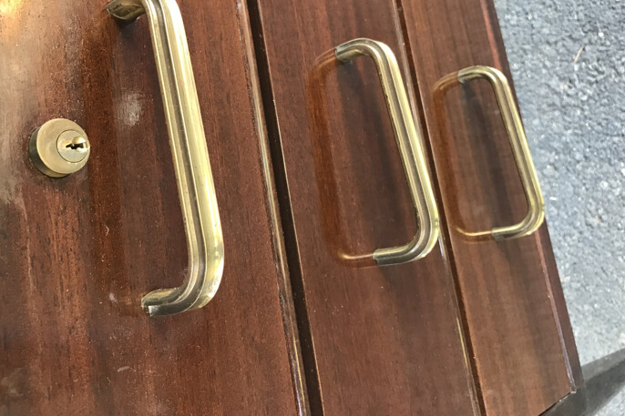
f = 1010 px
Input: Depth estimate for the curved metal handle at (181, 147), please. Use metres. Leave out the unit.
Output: 0.36
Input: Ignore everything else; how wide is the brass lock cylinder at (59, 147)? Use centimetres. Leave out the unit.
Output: 2
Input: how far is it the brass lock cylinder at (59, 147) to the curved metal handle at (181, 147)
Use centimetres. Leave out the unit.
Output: 4
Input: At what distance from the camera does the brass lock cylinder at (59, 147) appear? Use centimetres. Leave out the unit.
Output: 35
